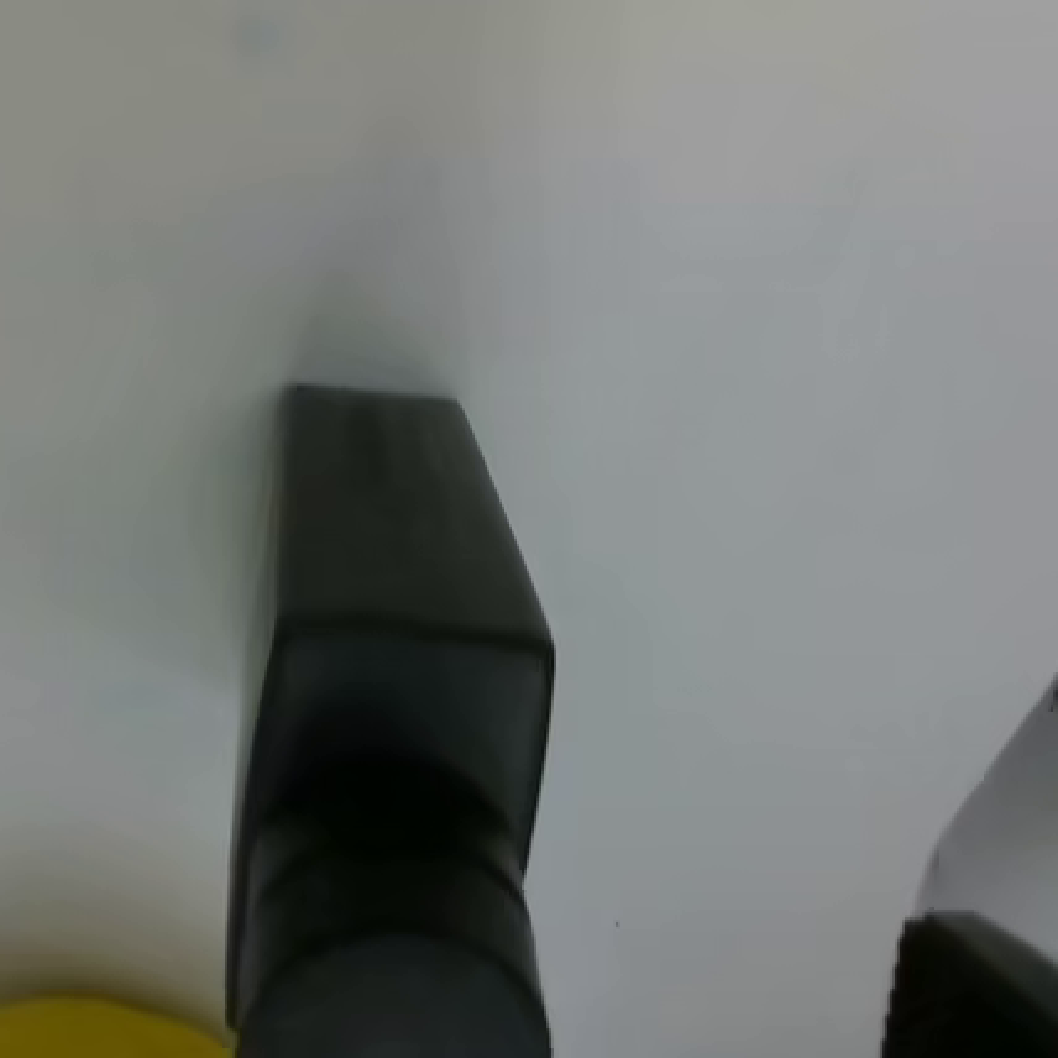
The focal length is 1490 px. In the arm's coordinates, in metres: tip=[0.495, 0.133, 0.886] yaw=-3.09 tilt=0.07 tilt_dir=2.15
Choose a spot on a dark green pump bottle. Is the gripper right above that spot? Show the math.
Dark green pump bottle: pixel (404, 547)
Going straight down, the gripper lands at: (367, 688)
Error right in the image ~ 0.005 m
Error up in the image ~ 0.006 m
Image right, in the arm's axes = (cos(yaw), sin(yaw)) = (cos(-3.09), sin(-3.09)) = (-0.999, -0.052)
Image up, in the arm's axes = (-sin(yaw), cos(yaw)) = (0.052, -0.999)
Move = error right * image right + error up * image up = 0.005 * (-0.999, -0.052) + 0.006 * (0.052, -0.999) = (-0.005, -0.006) m
Target = tip + move = (0.495, 0.133) + (-0.005, -0.006) = (0.490, 0.127) m
Length of the move = sqrt((-0.005)**2 + (-0.006)**2) = 0.008 m
Lined up (within 0.02 m)? 0.008 < 0.02, so yes
